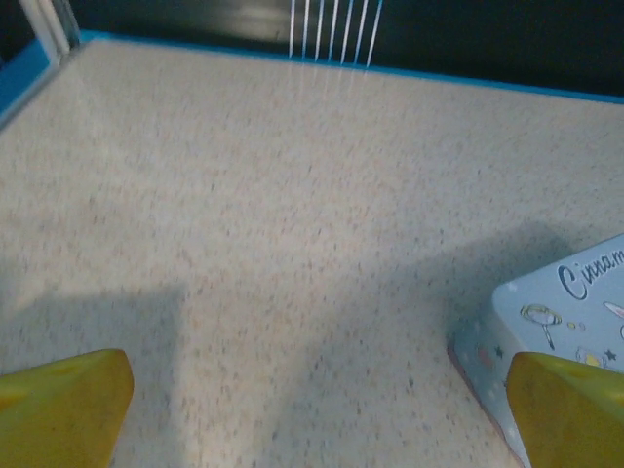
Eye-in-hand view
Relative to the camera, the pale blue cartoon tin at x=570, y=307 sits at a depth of 21 cm.
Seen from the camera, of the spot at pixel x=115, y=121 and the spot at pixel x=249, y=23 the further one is the spot at pixel x=249, y=23.
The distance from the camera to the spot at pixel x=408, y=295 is 29 cm.
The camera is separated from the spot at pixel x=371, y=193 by 36 cm.
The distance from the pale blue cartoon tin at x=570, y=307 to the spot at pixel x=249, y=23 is 50 cm.
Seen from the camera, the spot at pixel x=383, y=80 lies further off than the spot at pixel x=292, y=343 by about 23 cm.
